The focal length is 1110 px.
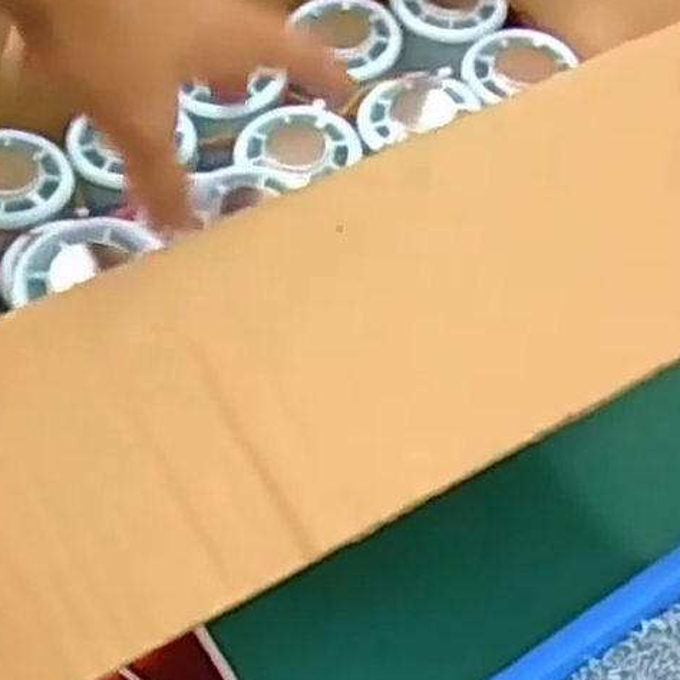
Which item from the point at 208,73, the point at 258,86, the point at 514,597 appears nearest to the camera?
the point at 208,73

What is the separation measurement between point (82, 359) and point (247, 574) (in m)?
0.075

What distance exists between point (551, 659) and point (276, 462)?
0.605 ft

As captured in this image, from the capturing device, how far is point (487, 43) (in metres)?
0.553

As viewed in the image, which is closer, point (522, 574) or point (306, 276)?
point (306, 276)

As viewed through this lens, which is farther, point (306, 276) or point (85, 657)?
point (306, 276)

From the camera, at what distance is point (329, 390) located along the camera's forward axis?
0.311 m

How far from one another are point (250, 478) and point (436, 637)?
20.2cm

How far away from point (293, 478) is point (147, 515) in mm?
40

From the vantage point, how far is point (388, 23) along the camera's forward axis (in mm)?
558

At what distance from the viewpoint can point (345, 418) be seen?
0.309 m

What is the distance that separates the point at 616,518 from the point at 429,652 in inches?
4.27

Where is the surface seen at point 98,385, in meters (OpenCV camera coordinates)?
(-0.066, 0.012, 0.304)

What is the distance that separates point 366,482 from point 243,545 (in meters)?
0.038

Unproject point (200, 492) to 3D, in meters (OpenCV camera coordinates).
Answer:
(-0.037, 0.041, 0.295)

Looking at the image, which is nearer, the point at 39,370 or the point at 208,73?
the point at 39,370

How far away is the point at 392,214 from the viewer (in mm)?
343

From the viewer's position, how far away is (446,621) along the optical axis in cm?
47.1

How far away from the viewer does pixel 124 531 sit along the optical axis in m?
0.288

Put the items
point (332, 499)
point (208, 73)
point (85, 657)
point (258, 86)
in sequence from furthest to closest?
point (258, 86)
point (208, 73)
point (332, 499)
point (85, 657)

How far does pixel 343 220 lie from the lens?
13.33 inches

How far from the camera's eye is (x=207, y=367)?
308mm

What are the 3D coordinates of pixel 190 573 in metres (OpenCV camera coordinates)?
(-0.039, 0.061, 0.286)
